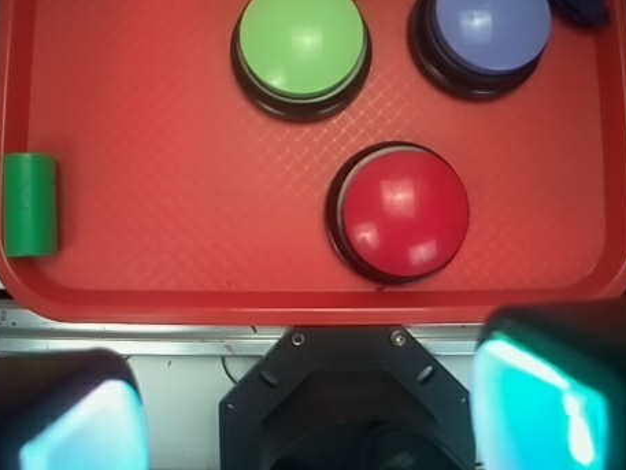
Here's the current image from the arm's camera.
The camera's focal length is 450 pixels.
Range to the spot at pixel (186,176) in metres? 0.283 meters
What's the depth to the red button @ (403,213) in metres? 0.247 meters
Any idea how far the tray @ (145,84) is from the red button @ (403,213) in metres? 0.181 meters
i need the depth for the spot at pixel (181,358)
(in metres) 0.286 meters
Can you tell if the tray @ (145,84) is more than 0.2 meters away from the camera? yep
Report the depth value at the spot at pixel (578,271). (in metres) 0.290 meters
